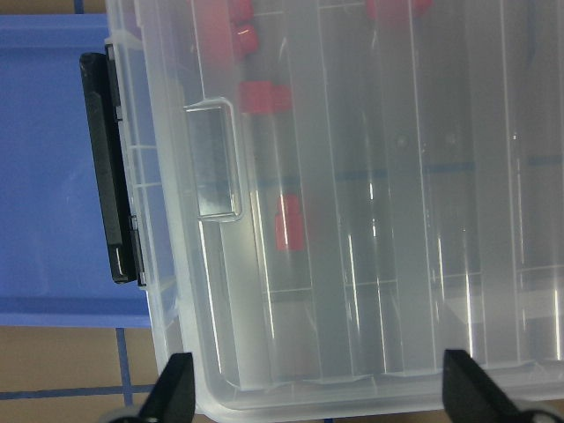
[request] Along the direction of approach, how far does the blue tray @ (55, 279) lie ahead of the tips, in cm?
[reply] approximately 31.3 centimeters
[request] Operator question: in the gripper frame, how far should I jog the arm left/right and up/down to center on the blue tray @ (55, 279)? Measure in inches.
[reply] 11.1 inches to the left and 2.2 inches down
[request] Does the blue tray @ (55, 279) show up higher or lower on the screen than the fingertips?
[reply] higher
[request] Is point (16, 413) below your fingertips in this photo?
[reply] yes
